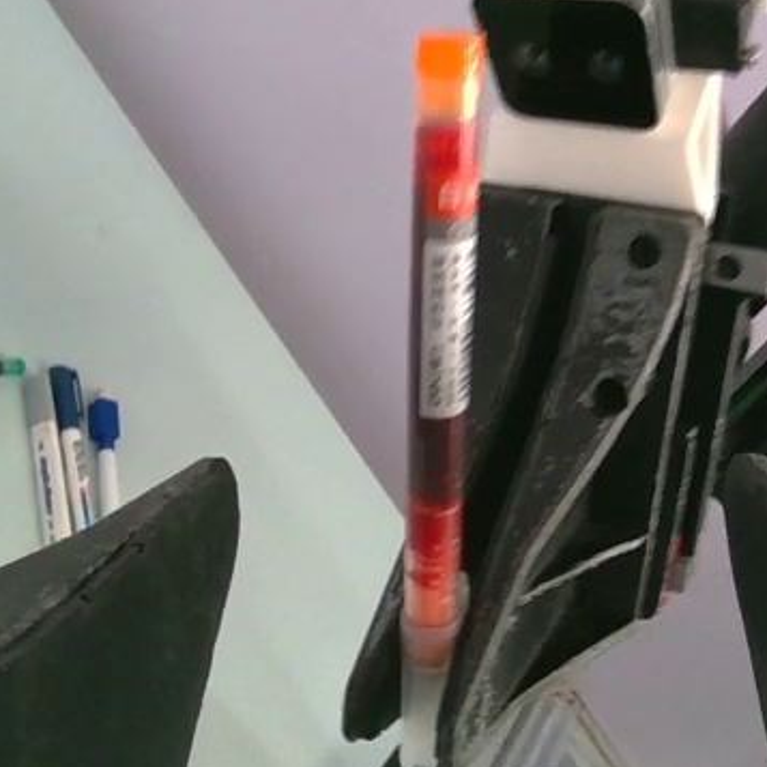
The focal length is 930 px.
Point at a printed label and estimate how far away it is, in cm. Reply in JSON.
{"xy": [447, 254], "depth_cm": 13.7}
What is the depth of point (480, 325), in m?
0.209
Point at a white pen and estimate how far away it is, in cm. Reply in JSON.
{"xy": [37, 394], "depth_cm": 49.6}
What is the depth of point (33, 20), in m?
0.676
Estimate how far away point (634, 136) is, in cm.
21.9
